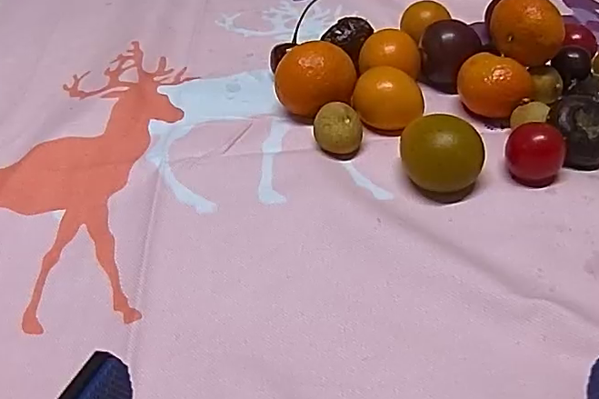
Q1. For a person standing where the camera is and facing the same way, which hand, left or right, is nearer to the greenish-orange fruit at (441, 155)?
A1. right

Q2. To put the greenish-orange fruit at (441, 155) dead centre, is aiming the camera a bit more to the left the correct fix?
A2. no

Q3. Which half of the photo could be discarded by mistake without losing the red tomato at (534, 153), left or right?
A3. left

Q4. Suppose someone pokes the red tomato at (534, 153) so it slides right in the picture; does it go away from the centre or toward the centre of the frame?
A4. away from the centre

